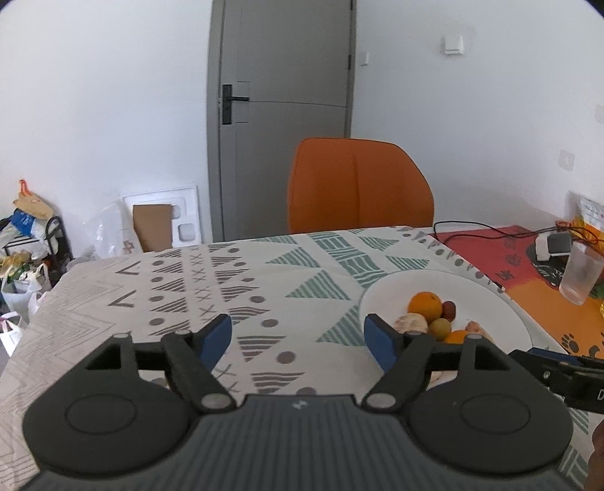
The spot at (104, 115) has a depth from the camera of 1149 millimeters.
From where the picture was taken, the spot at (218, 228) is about 1683 millimeters away.
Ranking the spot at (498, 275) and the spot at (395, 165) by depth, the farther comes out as the spot at (395, 165).
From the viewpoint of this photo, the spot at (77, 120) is 1087 millimeters away.
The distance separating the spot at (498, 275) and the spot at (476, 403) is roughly 491 millimeters.
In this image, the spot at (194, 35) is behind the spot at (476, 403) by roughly 1074 millimeters.
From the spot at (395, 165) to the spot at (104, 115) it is 1511 millimeters.
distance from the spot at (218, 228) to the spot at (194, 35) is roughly 1188 millimeters
